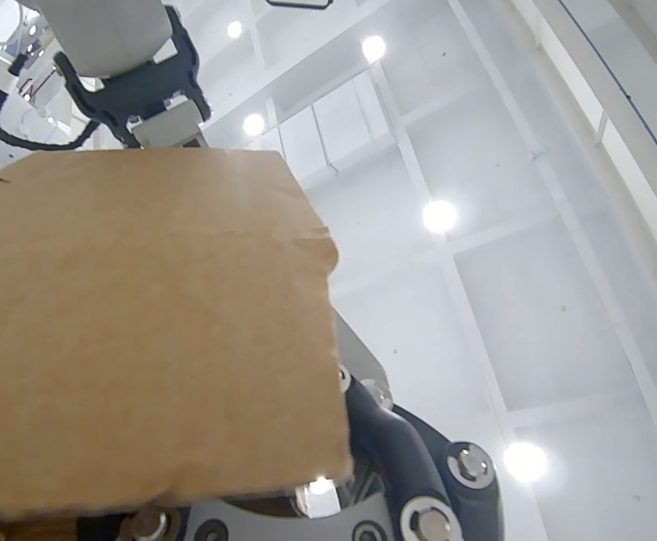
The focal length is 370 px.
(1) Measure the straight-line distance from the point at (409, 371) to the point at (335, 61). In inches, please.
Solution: 181.6 in
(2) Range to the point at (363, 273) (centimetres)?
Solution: 506.7 cm
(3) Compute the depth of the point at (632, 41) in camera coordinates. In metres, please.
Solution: 3.829 m
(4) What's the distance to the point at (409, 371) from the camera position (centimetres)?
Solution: 467.7 cm
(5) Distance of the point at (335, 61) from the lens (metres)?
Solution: 5.660 m
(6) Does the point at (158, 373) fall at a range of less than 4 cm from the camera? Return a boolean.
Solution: false
